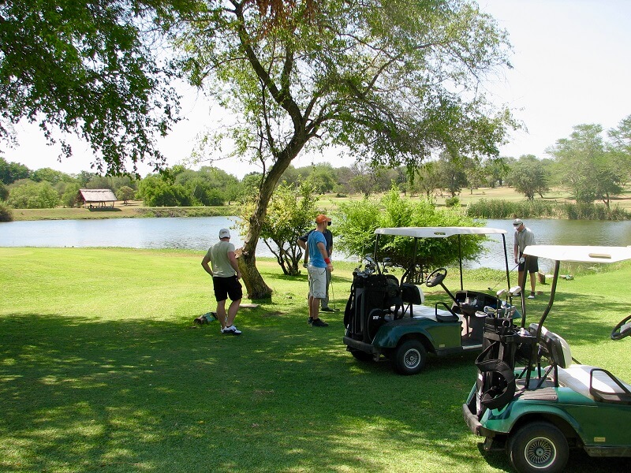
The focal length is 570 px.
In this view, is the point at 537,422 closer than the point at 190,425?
Yes

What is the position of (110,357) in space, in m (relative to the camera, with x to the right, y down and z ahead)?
(-2.70, 1.60, 7.49)

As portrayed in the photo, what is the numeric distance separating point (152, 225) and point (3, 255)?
137 ft

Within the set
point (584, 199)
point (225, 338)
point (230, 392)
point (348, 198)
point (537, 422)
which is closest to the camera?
point (537, 422)

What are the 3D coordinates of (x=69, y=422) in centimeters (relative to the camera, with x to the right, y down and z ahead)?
(-207, 157, 476)

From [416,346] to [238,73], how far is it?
7.94 metres

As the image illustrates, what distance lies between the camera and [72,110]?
8.45m

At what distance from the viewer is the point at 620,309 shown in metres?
11.1

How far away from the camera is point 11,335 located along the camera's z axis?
8.92 m

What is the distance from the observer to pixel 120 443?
4.36 metres

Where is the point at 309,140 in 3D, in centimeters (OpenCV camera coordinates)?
(-14, -227, 1341)

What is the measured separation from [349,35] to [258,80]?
232cm

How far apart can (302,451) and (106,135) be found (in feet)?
21.6

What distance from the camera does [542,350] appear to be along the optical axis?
14.5 ft

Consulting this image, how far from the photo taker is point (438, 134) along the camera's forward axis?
1123 centimetres

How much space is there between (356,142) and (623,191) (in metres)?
71.7

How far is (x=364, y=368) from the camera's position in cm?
686

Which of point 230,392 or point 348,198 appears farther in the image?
point 348,198

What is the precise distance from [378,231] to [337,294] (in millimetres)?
7306

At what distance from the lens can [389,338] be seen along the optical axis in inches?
253

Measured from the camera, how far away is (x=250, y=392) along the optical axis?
5.83 metres

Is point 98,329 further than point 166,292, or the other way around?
point 166,292

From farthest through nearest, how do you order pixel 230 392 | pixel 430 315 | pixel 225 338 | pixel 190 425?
pixel 225 338
pixel 430 315
pixel 230 392
pixel 190 425
